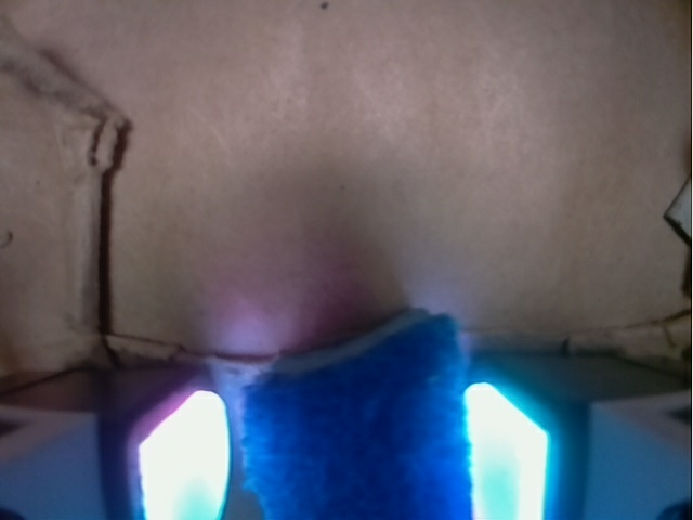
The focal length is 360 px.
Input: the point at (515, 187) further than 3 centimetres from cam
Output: yes
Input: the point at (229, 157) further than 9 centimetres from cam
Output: no
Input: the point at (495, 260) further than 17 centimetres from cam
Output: no
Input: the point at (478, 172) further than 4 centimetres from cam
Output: yes
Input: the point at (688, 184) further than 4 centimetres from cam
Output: yes
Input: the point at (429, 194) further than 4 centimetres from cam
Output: yes
